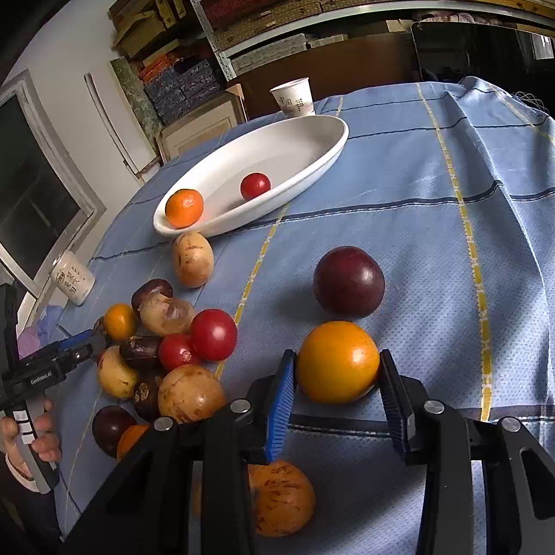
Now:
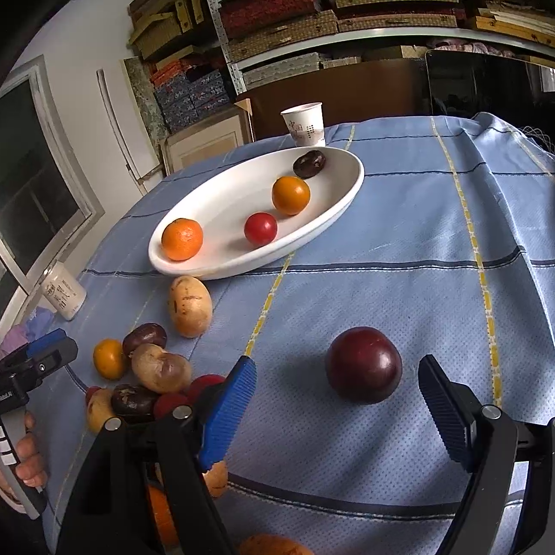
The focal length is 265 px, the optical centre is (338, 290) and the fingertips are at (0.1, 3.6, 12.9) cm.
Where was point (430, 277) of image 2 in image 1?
[412, 212]
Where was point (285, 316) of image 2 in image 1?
[280, 258]
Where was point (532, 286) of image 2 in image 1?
[510, 213]
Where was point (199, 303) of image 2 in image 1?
[200, 252]
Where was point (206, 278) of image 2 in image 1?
[207, 234]
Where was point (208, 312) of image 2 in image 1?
[210, 260]
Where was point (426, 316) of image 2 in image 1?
[409, 244]
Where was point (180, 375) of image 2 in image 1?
[184, 317]
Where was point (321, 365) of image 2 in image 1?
[311, 293]
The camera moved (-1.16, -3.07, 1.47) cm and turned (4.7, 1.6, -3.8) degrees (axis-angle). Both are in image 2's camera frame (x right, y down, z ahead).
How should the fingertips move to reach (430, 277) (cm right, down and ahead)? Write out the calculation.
Match in image 1: (412, 212)
Lens distortion: too large to triangulate
Estimated depth ≈ 18.3 cm
Right of the camera ≈ 6.6 cm
Down from the camera ≈ -1.0 cm
From the fingertips = (right, down, depth) − fingertips = (6.6, -1.0, 18.3) − (0.1, 3.6, 12.9) = (6.5, -4.6, 5.4) cm
Is that point where the fingertips would close? no
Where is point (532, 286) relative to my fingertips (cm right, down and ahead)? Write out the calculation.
Match in image 1: (510, 213)
Lens distortion: too large to triangulate
Estimated depth ≈ 14.3 cm
Right of the camera ≈ 13.0 cm
Down from the camera ≈ -0.3 cm
From the fingertips = (right, down, depth) − fingertips = (13.0, -0.3, 14.3) − (0.1, 3.6, 12.9) = (12.9, -3.9, 1.4) cm
Is that point where the fingertips would close? no
